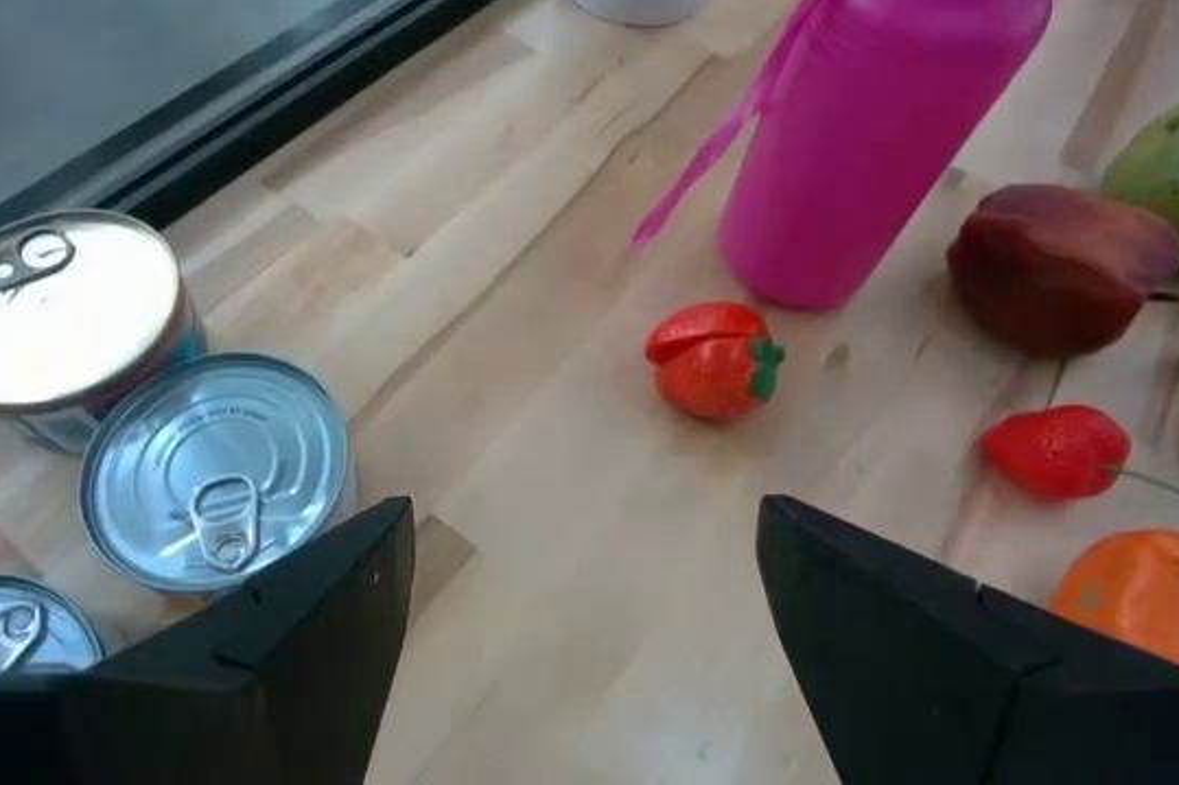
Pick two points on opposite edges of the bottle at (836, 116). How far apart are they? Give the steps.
Real span: about 7.3 cm
Opposite edges: (766, 66), (931, 185)
Span in the image = sqrt((931 - 766)^2 + (185 - 66)^2) = 203 px
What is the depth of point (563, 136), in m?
0.37
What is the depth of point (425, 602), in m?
0.24
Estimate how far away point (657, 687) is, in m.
0.23
